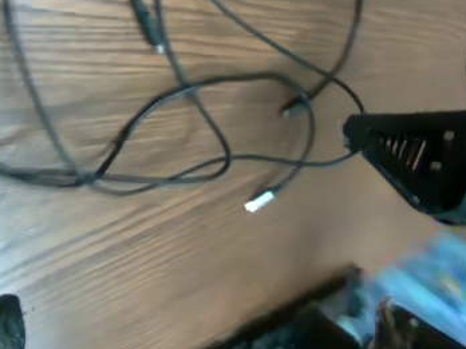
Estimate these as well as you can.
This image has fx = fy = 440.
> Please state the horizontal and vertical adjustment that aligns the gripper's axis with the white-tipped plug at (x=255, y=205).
5.1 cm right and 15.9 cm down
